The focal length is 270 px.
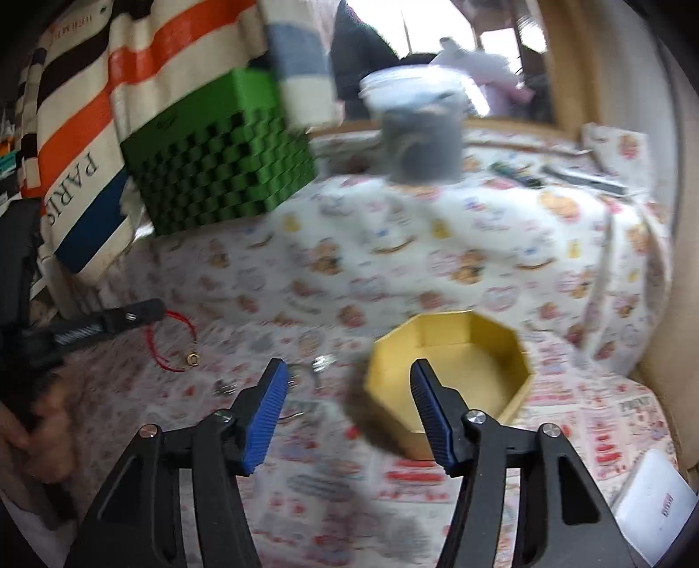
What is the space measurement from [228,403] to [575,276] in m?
0.355

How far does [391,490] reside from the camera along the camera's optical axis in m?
0.141

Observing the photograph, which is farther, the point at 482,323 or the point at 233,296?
the point at 233,296

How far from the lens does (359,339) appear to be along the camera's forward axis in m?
0.273

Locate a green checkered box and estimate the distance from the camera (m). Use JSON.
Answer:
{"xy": [219, 157], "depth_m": 0.187}

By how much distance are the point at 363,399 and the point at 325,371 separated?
0.160 feet

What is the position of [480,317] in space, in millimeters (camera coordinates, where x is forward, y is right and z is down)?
(214, 114, 20)

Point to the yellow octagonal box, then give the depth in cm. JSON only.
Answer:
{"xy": [450, 367], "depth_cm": 21.9}

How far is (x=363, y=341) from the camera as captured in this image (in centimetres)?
26.9

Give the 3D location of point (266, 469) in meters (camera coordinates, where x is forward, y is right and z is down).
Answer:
(0.163, -0.063, 0.131)

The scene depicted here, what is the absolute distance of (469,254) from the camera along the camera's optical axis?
0.216m

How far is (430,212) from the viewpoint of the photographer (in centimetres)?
20.1

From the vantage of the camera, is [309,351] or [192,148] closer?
[192,148]

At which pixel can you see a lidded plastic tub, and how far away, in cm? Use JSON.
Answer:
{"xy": [420, 131], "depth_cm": 18.3}

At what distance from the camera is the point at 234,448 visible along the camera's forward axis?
0.065 metres

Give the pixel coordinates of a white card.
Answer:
(653, 503)

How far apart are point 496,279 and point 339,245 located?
150 mm

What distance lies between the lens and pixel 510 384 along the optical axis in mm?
184

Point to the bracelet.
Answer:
(168, 345)

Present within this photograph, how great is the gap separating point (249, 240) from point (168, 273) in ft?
0.553

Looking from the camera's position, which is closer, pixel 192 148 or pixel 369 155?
pixel 192 148

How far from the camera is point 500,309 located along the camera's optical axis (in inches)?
9.42
